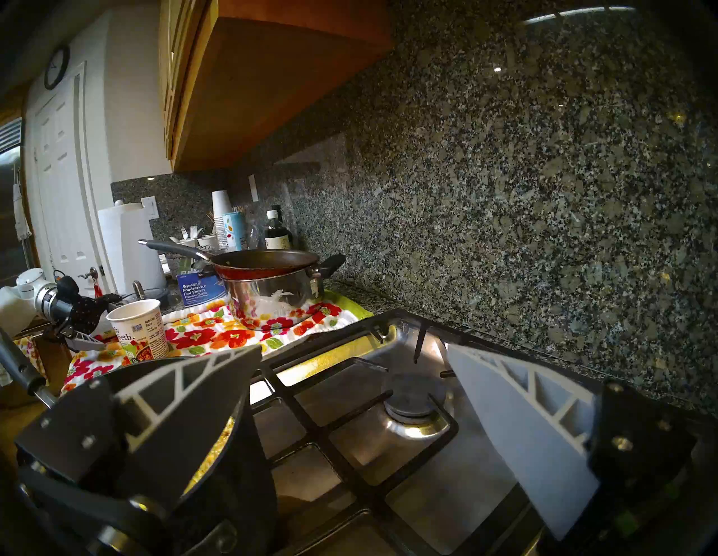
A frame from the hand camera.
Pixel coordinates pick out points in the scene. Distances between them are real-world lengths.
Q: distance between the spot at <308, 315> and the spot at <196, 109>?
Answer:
Roughly 522 mm in a straight line.
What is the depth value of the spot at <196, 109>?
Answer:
Maybe 548 mm.
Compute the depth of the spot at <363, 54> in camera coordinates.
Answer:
418 mm from the camera.
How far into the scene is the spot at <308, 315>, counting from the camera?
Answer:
Somewhere near 522 mm.
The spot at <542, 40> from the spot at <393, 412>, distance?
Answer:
That's roughly 438 mm.
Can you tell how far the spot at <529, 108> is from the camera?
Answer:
About 278 mm.
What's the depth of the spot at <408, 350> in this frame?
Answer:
Maybe 370 mm.
